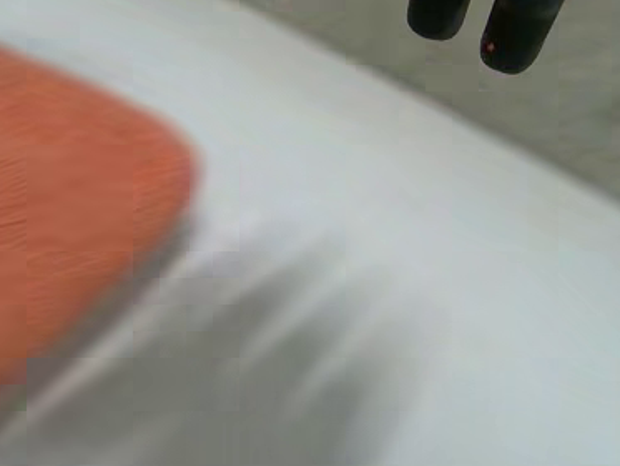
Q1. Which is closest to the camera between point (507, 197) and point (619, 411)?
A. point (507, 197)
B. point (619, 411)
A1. B

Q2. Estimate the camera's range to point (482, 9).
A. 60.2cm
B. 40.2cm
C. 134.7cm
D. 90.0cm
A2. A

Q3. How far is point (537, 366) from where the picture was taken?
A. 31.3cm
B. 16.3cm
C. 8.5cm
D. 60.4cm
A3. A

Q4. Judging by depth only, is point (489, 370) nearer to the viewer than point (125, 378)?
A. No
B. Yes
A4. A

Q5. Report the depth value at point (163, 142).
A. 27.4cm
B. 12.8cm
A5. A

